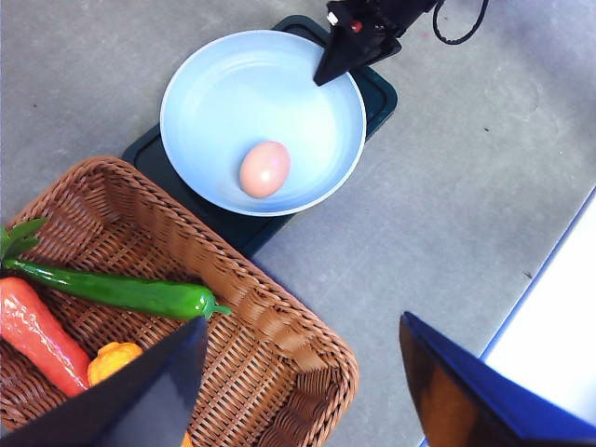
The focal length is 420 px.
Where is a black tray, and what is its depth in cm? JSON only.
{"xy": [378, 94], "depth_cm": 47.3}
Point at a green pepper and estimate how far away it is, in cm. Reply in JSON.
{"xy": [122, 292], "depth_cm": 35.5}
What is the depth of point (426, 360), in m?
0.10
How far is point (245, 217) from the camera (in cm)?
41.7
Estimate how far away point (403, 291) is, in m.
0.41
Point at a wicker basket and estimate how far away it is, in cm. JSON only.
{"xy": [278, 326], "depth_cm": 35.6}
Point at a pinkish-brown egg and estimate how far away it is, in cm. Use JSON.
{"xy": [264, 169], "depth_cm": 39.4}
